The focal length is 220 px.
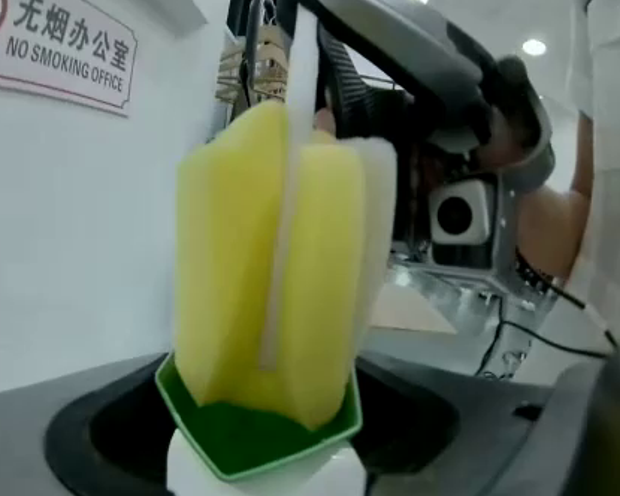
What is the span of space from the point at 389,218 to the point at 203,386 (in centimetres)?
8.6

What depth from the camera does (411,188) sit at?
144 millimetres

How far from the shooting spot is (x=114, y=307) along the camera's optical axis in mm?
227

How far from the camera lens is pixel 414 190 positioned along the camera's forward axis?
145 millimetres

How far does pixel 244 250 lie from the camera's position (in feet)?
0.191

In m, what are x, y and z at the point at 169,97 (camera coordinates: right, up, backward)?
(-0.206, 0.237, -0.260)

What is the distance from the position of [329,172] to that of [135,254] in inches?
12.82

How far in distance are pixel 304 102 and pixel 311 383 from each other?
96 mm

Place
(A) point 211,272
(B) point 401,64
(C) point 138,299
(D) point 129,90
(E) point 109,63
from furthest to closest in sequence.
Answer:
(C) point 138,299, (D) point 129,90, (E) point 109,63, (B) point 401,64, (A) point 211,272

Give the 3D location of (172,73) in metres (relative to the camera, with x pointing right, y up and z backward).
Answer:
(-0.199, 0.277, -0.250)

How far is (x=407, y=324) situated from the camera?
1975 millimetres

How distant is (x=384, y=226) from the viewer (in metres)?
0.072

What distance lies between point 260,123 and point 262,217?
0.029 meters

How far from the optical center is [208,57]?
0.296 meters

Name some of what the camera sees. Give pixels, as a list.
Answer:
- brush (269, 251)
- cup (253, 436)

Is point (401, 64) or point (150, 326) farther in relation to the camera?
point (150, 326)

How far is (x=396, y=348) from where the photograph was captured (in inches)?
64.33

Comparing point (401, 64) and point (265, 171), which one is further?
point (401, 64)
